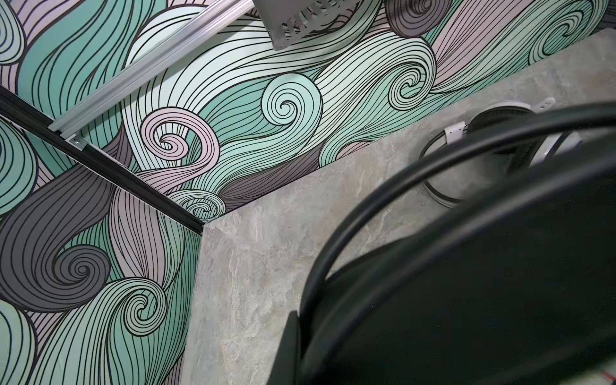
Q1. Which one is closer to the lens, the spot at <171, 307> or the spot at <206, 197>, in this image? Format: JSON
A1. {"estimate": "spot at <171, 307>"}

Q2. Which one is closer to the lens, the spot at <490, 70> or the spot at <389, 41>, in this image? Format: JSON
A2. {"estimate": "spot at <389, 41>"}

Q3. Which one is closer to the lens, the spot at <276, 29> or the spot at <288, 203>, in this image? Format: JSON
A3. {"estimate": "spot at <276, 29>"}

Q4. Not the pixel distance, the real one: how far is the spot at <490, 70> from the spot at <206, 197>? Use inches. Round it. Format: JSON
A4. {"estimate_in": 32}

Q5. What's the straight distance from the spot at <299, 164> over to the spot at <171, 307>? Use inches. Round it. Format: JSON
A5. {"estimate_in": 19}

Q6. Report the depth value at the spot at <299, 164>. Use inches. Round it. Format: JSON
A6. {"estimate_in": 25}

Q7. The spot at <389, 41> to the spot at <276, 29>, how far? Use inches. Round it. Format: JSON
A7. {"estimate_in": 12}

